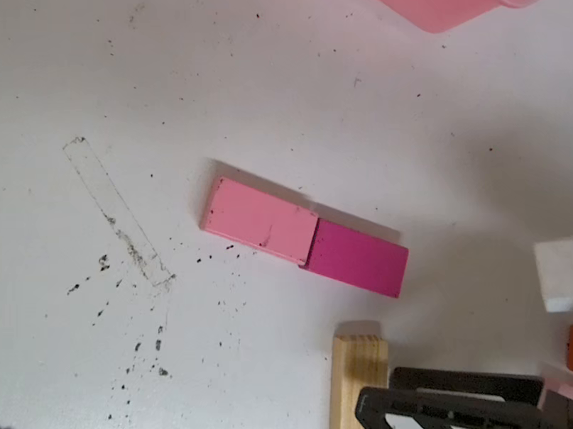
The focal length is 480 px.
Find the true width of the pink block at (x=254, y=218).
2.7 centimetres
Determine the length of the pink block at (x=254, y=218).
6.1 centimetres
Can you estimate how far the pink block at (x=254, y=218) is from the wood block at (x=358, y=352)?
9.4 centimetres
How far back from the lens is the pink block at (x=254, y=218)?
25.3 centimetres
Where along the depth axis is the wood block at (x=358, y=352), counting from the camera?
26.8 centimetres
